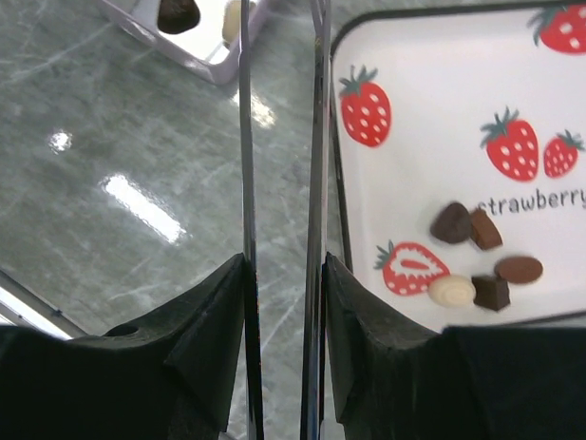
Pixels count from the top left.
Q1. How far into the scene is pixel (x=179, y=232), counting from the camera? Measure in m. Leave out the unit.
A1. 0.300

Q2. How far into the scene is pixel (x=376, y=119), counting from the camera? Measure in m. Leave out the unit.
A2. 0.301

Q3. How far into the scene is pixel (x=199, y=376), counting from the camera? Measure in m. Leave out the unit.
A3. 0.082

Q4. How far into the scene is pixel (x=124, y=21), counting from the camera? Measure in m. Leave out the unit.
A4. 0.253

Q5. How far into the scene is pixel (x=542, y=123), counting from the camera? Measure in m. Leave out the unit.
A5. 0.315

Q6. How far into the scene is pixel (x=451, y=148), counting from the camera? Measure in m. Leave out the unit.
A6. 0.309

